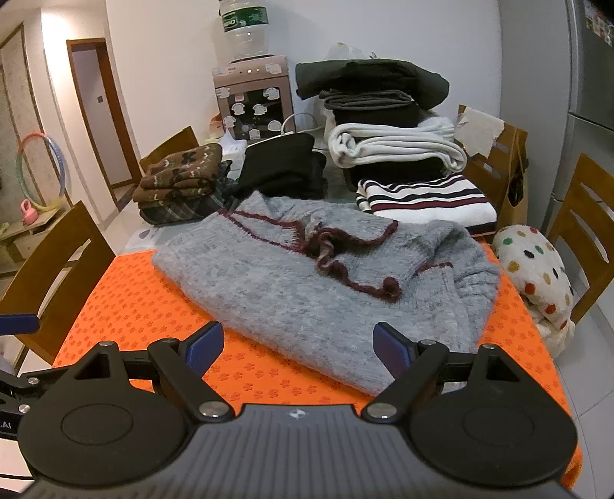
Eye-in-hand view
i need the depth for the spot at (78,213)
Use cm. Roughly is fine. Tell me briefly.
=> The distance from the camera to the spot at (78,213) is 59 cm.
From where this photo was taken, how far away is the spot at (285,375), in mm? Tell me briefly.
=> The spot at (285,375) has a depth from the camera of 323 mm.
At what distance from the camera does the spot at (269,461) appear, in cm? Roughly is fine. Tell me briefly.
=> The depth of the spot at (269,461) is 4 cm.
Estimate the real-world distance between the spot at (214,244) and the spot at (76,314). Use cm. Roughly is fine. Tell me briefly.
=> The straight-line distance between the spot at (214,244) and the spot at (76,314) is 46 cm.
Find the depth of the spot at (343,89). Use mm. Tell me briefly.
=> The z-distance from the camera to the spot at (343,89) is 534 mm.
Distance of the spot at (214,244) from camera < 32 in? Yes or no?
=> Yes.
